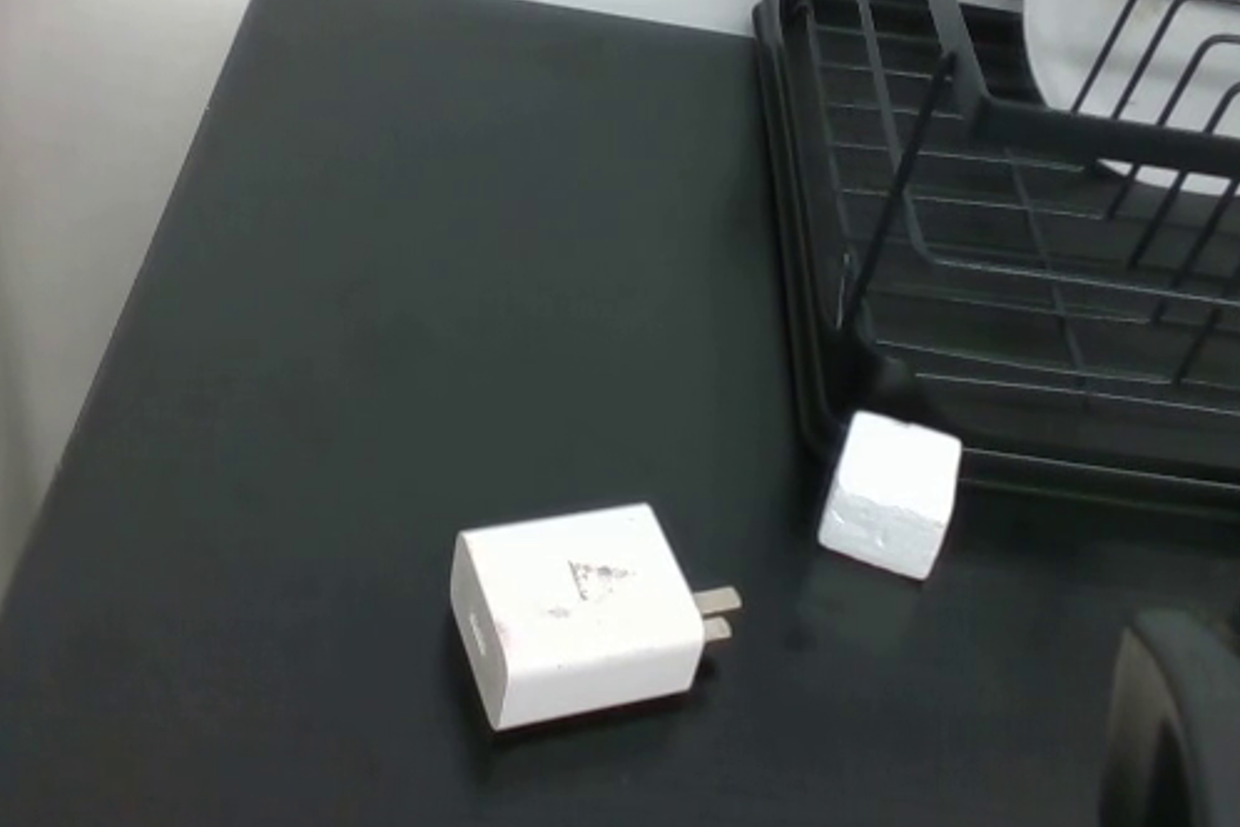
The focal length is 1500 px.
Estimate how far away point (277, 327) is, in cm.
48.4
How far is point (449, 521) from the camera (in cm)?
43.1
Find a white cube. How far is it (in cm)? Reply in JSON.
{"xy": [892, 491], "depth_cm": 42.4}
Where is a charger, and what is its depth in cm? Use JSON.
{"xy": [576, 611], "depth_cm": 37.9}
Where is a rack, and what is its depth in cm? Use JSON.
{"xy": [1119, 330], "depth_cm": 53.2}
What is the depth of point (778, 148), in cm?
61.4
